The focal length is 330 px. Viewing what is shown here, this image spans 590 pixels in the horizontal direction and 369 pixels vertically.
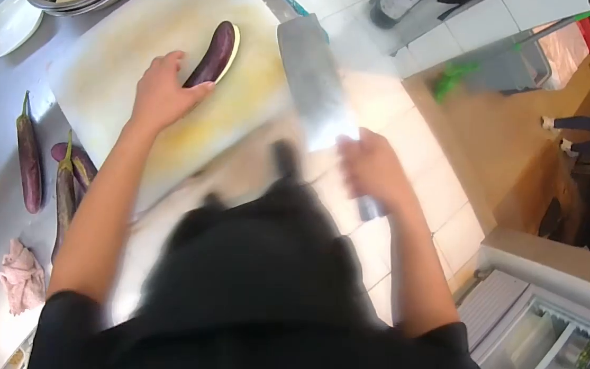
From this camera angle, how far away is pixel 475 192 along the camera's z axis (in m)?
1.700

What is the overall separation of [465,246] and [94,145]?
1793 millimetres

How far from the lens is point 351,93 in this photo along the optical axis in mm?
1426

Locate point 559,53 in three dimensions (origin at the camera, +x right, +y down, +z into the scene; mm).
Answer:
(1536, -857, 1328)

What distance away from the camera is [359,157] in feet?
1.326

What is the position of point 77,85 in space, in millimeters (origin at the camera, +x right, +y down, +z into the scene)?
(-383, -191, 466)

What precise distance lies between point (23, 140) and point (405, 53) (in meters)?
1.460

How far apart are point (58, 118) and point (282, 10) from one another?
1.474 ft

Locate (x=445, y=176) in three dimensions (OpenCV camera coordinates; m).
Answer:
(0.788, -0.060, 1.587)

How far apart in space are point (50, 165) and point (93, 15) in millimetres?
286

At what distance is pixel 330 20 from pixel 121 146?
125.8 cm

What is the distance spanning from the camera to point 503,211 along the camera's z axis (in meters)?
1.792

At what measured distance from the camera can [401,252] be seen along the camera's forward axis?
0.376 meters

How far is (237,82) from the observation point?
503 mm

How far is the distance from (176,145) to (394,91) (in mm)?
1287

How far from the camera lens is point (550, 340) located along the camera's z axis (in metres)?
1.096

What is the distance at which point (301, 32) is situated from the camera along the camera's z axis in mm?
446

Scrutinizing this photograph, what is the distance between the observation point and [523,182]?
187.9 cm
